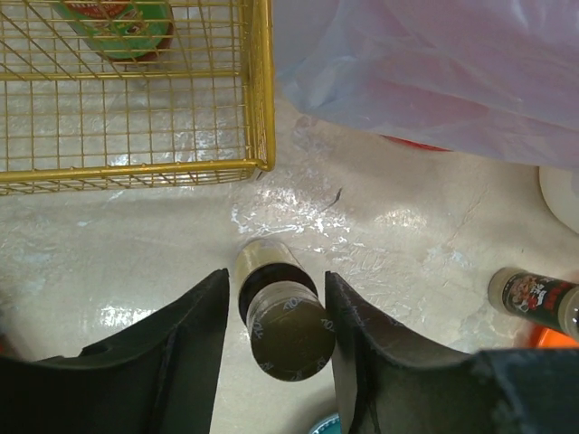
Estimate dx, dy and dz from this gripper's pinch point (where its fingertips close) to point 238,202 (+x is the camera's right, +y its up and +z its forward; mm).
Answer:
(-34, 38, 112)

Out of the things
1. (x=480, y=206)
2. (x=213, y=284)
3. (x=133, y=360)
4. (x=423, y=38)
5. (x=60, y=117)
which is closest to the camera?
(x=133, y=360)

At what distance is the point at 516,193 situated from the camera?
298 millimetres

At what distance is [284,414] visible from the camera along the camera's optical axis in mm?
268

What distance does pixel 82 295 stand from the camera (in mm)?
244

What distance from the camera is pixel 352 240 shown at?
275 mm

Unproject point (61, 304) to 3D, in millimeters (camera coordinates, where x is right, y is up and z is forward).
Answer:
(-162, -58, 241)

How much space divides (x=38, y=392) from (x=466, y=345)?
317 millimetres

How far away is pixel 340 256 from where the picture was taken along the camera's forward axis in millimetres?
274

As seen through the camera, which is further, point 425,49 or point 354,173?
point 354,173

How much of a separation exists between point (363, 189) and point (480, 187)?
0.339 feet

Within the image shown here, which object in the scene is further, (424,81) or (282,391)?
(282,391)

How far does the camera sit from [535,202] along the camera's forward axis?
11.86 inches

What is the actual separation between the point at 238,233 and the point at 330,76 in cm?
14.8

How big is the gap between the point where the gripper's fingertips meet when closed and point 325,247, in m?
0.127

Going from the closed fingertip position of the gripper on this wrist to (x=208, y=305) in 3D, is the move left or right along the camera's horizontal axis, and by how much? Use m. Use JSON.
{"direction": "left", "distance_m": 0.019}

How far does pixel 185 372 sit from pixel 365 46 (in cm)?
11.0

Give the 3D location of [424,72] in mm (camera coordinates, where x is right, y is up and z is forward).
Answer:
(40, 46, 108)

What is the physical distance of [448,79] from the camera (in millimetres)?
103

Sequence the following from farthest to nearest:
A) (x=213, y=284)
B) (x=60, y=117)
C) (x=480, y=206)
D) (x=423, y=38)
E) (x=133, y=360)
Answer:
(x=480, y=206) → (x=60, y=117) → (x=213, y=284) → (x=423, y=38) → (x=133, y=360)

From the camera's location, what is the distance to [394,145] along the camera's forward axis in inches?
11.01

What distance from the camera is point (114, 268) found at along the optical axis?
0.810ft

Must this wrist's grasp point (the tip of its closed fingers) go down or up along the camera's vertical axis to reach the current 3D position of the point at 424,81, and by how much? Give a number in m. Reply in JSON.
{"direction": "up", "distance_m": 0.069}

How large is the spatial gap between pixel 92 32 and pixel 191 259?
0.490ft

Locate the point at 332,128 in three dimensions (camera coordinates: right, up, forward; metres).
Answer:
(0.029, 0.070, 0.271)

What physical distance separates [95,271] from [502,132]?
25.4cm

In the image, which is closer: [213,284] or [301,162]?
[213,284]
